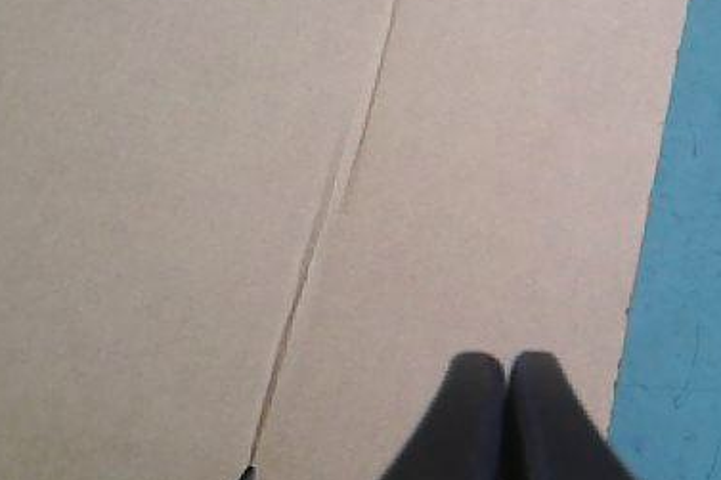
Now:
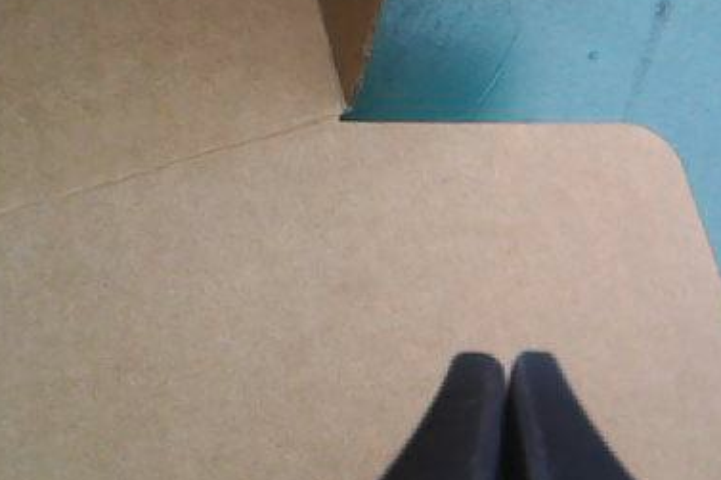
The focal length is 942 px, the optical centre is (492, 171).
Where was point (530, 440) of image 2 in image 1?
on the gripper
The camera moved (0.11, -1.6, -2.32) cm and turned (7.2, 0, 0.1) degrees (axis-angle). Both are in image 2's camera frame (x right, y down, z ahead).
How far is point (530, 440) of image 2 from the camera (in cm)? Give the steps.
In image 1: it moves with the camera, so can't triangulate
Depth by eye ≈ 9.5 cm
